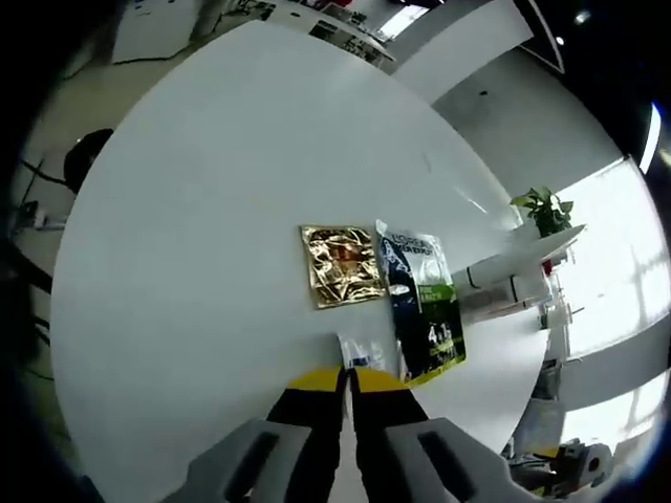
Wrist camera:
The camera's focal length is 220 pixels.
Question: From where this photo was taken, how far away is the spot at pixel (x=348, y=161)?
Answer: 0.206 m.

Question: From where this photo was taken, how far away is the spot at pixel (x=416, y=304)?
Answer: 0.188 m.

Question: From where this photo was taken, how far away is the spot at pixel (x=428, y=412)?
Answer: 0.157 m.

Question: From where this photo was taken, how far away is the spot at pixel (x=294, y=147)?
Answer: 0.169 m.

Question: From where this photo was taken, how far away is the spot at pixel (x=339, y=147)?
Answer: 0.206 m.

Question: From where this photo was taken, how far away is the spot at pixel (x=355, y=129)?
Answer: 0.243 m.

